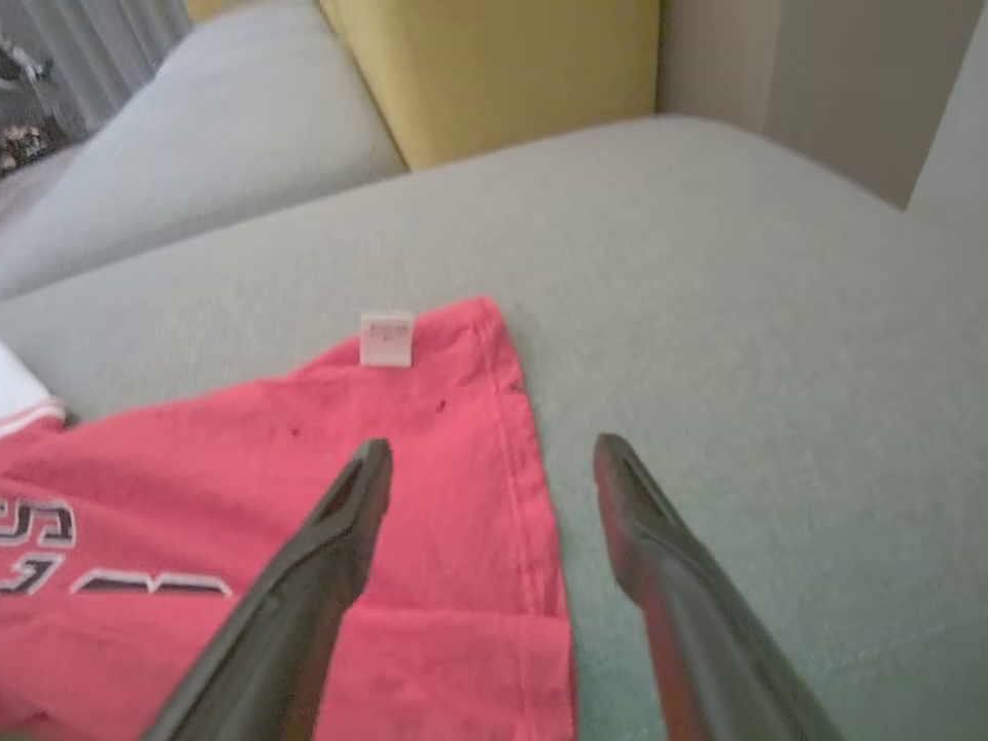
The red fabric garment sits 0.22 meters from the camera.
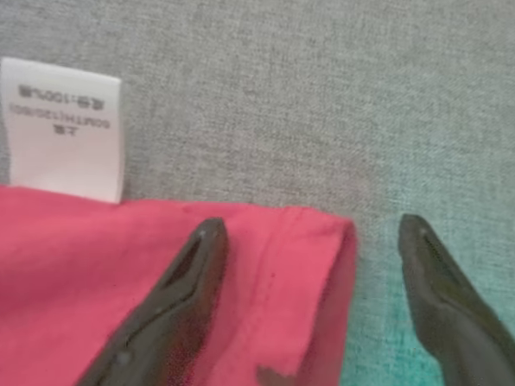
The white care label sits 0.09 meters from the camera.
